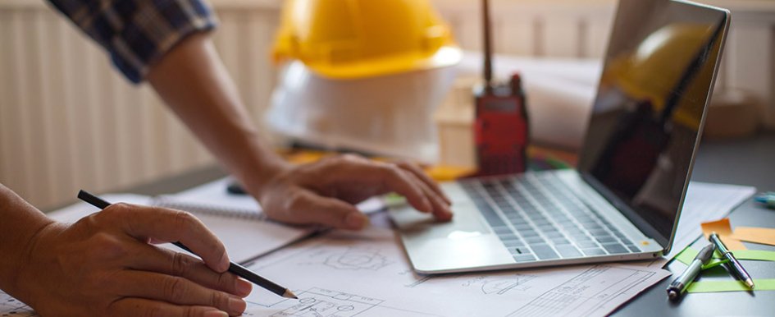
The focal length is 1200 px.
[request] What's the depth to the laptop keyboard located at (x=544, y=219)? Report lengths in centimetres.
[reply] around 108.8 cm
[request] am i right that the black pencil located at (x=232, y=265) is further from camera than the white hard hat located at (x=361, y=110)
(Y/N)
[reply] N
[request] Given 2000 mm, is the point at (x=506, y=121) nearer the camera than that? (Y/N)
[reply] Y
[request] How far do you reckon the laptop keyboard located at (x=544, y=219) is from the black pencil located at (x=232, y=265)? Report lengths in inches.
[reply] around 12.1 in
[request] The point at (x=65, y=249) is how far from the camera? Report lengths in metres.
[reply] around 0.905 m
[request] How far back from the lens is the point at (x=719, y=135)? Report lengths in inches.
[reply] around 60.0 in
